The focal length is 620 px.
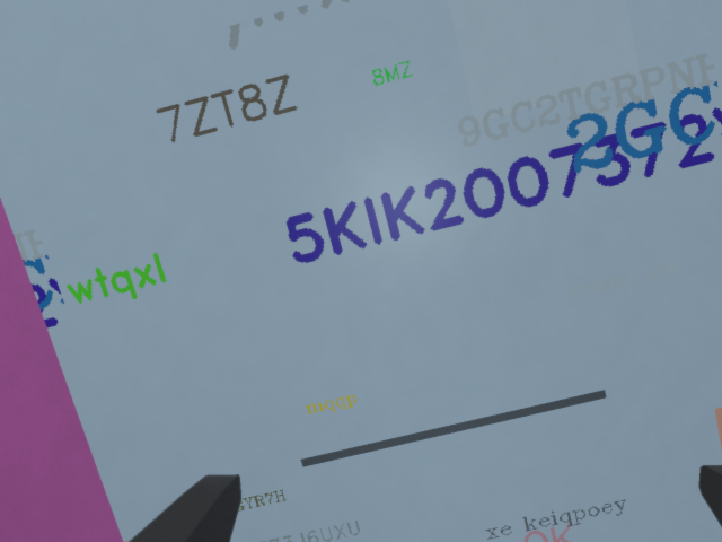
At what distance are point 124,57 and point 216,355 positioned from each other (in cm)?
8.0

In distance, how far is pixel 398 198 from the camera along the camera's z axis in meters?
0.162

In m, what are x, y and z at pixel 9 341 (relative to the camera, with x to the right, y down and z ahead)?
(-0.097, 0.019, 0.174)

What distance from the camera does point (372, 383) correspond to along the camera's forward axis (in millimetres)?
171

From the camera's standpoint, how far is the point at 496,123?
157 mm

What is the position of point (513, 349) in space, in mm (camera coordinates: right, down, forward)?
(41, 21, 167)

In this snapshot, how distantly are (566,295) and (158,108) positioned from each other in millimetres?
117

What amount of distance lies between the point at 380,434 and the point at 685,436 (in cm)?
8.4

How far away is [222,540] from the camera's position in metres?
0.096

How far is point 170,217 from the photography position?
16.5 cm

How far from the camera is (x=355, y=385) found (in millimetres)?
171

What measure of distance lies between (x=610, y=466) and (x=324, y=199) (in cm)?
10.8

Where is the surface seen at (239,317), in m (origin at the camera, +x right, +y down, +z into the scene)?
(-0.033, 0.013, 0.169)

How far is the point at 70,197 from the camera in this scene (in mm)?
166

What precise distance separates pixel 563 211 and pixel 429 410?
6.4 cm

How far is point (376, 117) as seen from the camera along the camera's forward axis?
0.158m

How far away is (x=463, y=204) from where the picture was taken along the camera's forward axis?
0.161 metres
